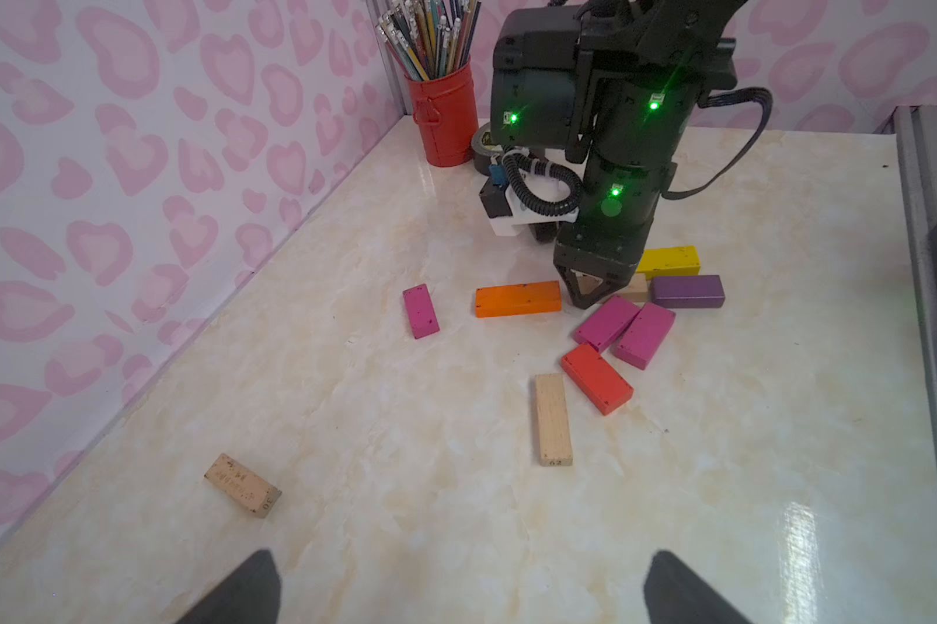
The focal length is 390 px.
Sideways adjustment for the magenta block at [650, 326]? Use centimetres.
17.2 right
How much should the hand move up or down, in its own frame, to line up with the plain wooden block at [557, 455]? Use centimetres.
12.4 down
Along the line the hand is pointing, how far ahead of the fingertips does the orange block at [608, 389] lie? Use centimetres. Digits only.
21.9
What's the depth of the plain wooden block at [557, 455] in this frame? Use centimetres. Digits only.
31.1
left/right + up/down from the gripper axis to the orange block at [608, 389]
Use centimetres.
12.4 right, then 9.3 down
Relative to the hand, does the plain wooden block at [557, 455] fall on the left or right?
right
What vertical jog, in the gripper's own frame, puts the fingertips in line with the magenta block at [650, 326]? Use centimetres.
5.8 down
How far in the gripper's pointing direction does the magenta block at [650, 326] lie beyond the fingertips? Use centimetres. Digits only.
26.4
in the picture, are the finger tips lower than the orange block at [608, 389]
yes
